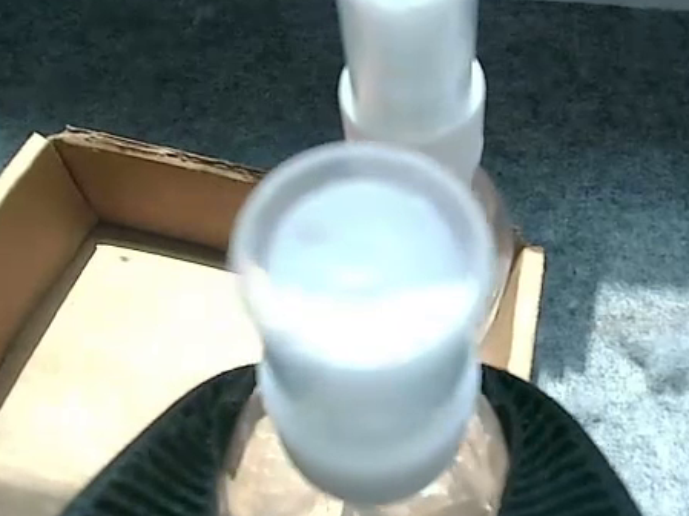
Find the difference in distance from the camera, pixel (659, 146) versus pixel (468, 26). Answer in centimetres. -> 17.2
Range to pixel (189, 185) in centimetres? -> 21.3
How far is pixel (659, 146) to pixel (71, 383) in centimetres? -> 22.3
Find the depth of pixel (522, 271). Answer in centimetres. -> 18.5
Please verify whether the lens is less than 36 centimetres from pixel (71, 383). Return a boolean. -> true
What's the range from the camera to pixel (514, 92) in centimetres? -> 27.8
